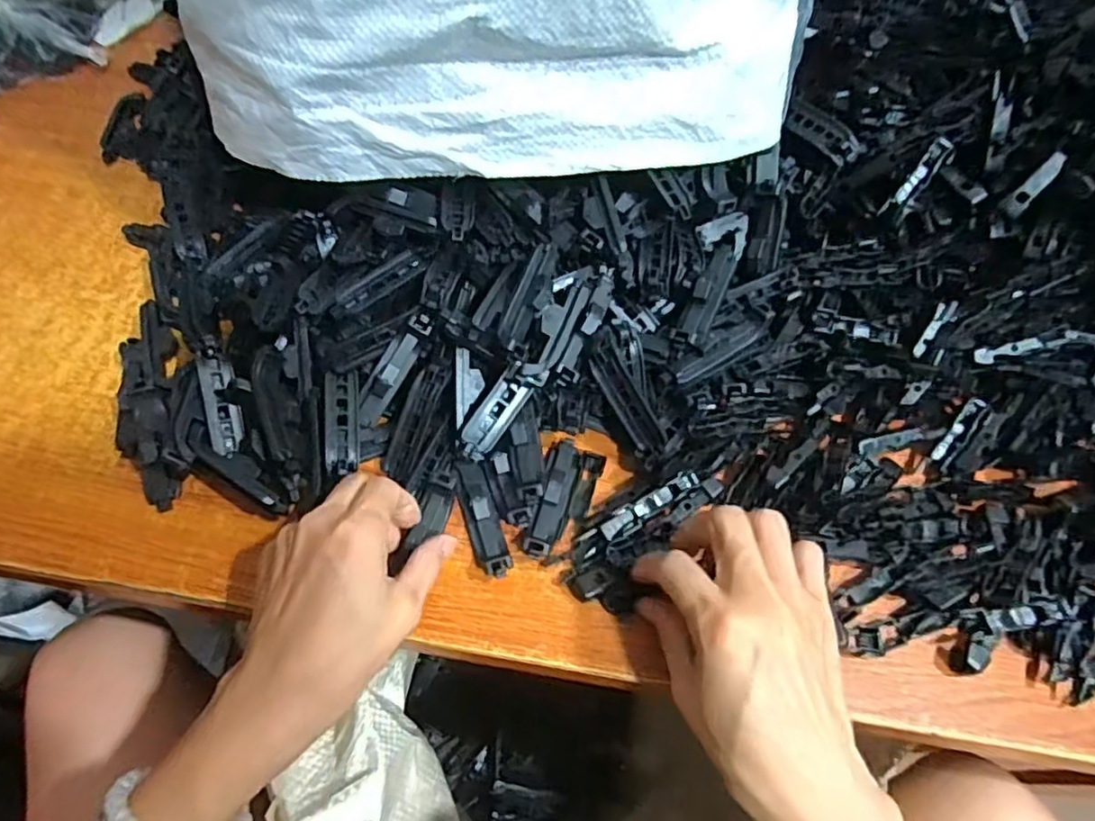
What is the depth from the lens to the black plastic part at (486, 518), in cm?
34.6
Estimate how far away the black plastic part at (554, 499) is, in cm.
35.3
